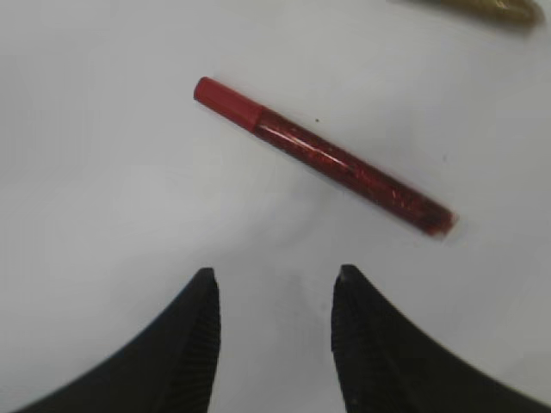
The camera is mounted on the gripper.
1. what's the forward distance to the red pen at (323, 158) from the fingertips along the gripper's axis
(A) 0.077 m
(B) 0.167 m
A
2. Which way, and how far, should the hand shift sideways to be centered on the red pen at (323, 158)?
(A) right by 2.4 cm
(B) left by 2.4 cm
A
